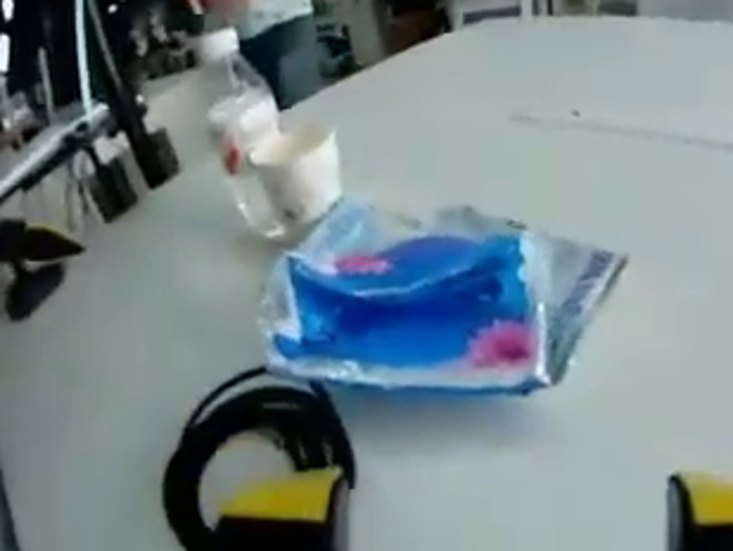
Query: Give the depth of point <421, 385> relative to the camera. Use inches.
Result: 8.0in
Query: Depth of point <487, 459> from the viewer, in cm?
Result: 19.5cm
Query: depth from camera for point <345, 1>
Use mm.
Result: 3913mm
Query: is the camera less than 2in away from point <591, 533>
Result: no
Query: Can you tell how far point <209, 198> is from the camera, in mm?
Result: 564mm
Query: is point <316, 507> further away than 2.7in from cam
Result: yes
